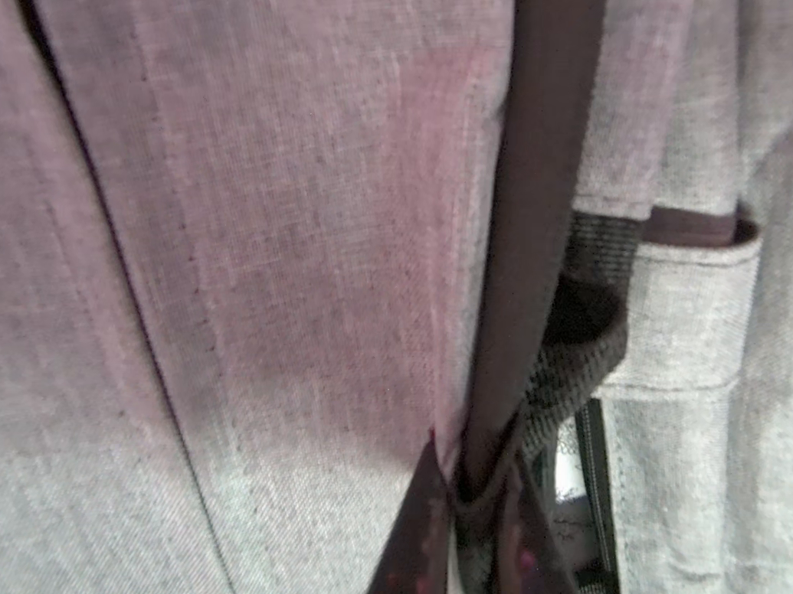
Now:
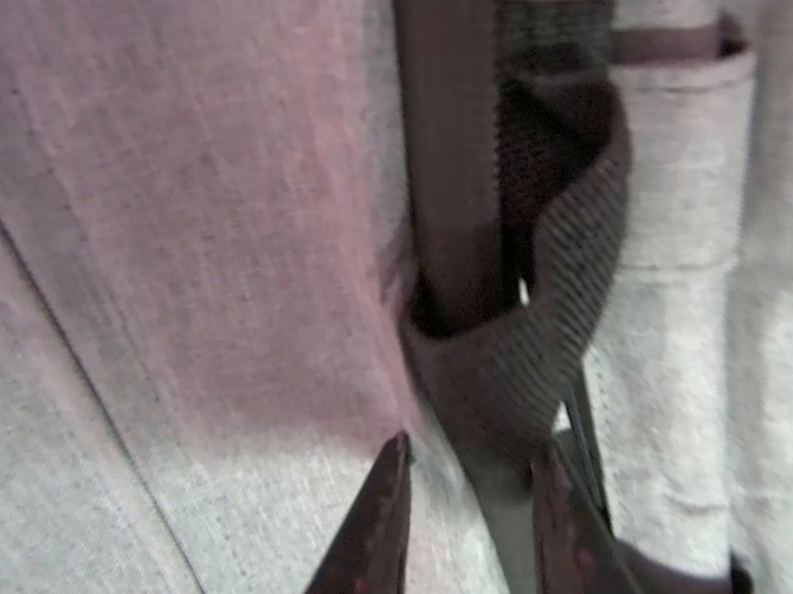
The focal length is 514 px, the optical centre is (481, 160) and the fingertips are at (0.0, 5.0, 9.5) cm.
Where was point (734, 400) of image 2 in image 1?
[733, 485]
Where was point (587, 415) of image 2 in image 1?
[606, 492]
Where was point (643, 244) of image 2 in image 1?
[671, 373]
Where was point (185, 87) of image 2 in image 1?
[329, 256]
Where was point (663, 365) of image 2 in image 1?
[678, 457]
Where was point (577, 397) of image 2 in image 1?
[597, 475]
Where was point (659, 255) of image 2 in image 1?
[682, 380]
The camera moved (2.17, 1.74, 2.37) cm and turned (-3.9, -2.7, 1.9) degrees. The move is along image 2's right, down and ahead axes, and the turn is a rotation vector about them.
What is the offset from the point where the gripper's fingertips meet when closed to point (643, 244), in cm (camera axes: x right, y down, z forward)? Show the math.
In image 1: (671, 373)
Lens distortion: small, but non-square pixels can throw off triangulation
Estimated depth ≈ 8.4 cm
Right of the camera = (x - centre x) * depth / focal length = (643 - 481) * 8.4 / 514 = 2.6 cm
Down from the camera = (y - centre y) * depth / focal length = (244 - 160) * 8.4 / 514 = 1.4 cm
Offset = (right, down, depth) - fingertips = (2.6, 1.4, 8.4) - (0.0, 5.0, 9.5) = (2.6, -3.6, -1.1) cm
Is that point where the fingertips would close? no
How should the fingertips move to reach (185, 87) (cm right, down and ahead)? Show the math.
In image 1: (329, 256)
Lens distortion: small
Corrected for the turn = (329, 256) rotated by (3.9, 2.7, -1.9) degrees = (359, 224)
Disparity in x = 359 - 185 = 174 px
Pixels from centre = 359 - 481 = -122 px
Depth = (focal length * move right - pixels from centre * move ahead) / disparity = (514 * 2.17 - (-122) * 2.37) / 174 = (1115.38 - (-289.14)) / 174 = 1404.52 / 174 = 8.1 cm
Right of the camera = (x - centre x) * depth / focal length = (185 - 481) * 8.1 / 514 = -4.7 cm
Down from the camera = (y - centre y) * depth / focal length = (87 - 160) * 8.1 / 514 = -1.2 cm
Offset = (right, down, depth) - fingertips = (-4.7, -1.2, 8.1) - (0.0, 5.0, 9.5) = (-4.7, -6.2, -1.4) cm
Is that point where the fingertips would close? no
